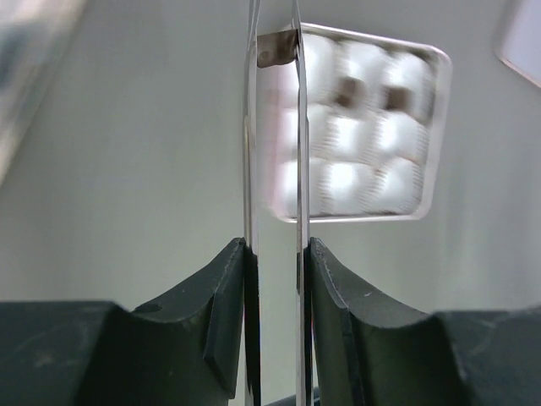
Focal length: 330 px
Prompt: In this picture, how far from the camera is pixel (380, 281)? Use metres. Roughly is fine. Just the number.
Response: 0.45

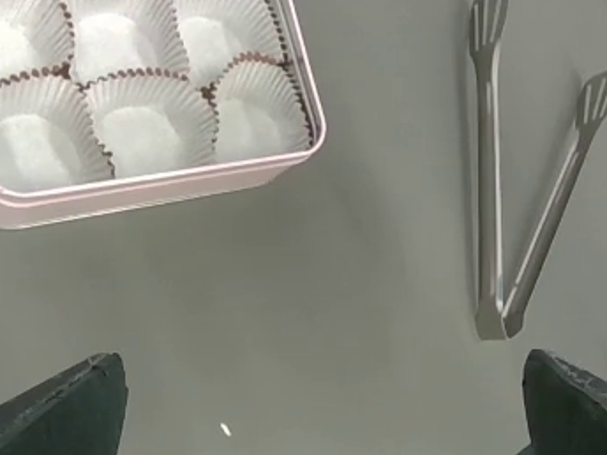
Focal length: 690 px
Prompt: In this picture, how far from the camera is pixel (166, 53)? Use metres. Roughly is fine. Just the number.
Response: 0.38

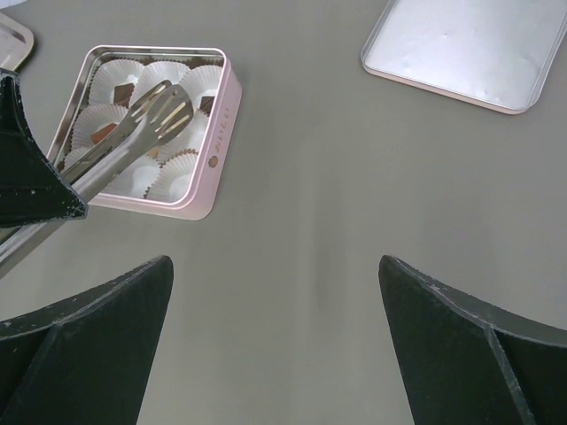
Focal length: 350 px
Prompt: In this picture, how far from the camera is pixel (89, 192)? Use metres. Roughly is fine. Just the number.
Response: 0.29

